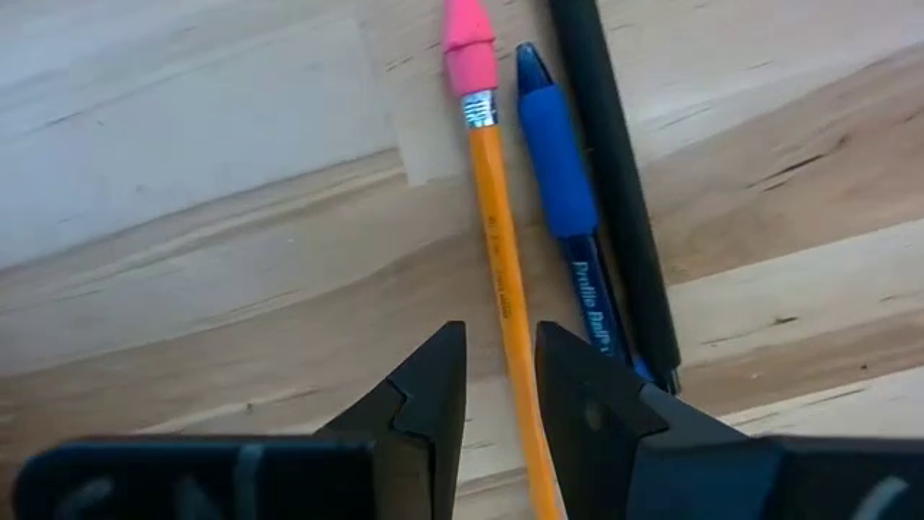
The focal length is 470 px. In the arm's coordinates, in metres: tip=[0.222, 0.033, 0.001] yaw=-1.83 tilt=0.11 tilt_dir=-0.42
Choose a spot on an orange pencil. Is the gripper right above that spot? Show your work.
Orange pencil: at (497, 275)
Going straight down, the gripper lands at: (504, 329)
Offset right in the image ≈ -0.002 m
Offset up in the image ≈ 0.015 m
Image right, in the arm's axes = (cos(yaw), sin(yaw)) = (cos(-1.83), sin(-1.83)) = (-0.256, -0.967)
Image up, in the arm's axes = (-sin(yaw), cos(yaw)) = (0.967, -0.256)
Move = offset right × image right + offset up × image up = -0.002 × (-0.256, -0.967) + 0.015 × (0.967, -0.256) = (0.015, -0.002) m
Target = tip + move = (0.222, 0.033) + (0.015, -0.002) = (0.237, 0.031) m
Length of the move = √(0.015² + (-0.002)²) = 0.015 m
Lined up (within 0.02 m)? 0.015 < 0.02, so yes
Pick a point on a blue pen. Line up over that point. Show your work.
Blue pen: at (568, 202)
Going straight down, the gripper lands at: (504, 329)
Offset right in the image ≈ 0.014 m
Offset up in the image ≈ 0.032 m
Image right, in the arm's axes = (cos(yaw), sin(yaw)) = (cos(-1.83), sin(-1.83)) = (-0.256, -0.967)
Image up, in the arm's axes = (-sin(yaw), cos(yaw)) = (0.967, -0.256)
Move = offset right × image right + offset up × image up = 0.014 × (-0.256, -0.967) + 0.032 × (0.967, -0.256) = (0.027, -0.022) m
Target = tip + move = (0.222, 0.033) + (0.027, -0.022) = (0.249, 0.011) m
Length of the move = √(0.027² + (-0.022)²) = 0.035 m
Lined up to begin with (within 0.02 m)? 0.035 ≥ 0.02, so no
